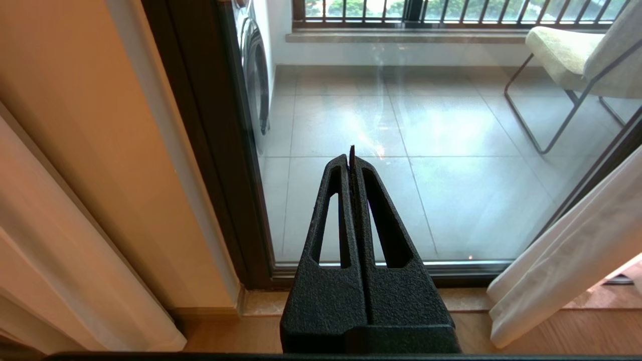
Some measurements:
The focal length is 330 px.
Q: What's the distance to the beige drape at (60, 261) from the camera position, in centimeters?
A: 61 cm.
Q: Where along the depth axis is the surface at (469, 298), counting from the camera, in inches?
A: 45 in.
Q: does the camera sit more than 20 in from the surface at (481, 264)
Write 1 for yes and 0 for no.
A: 1
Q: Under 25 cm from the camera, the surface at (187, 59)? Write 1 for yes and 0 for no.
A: 0
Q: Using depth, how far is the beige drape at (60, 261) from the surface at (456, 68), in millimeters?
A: 857 mm.
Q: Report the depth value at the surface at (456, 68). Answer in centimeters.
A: 66 cm.
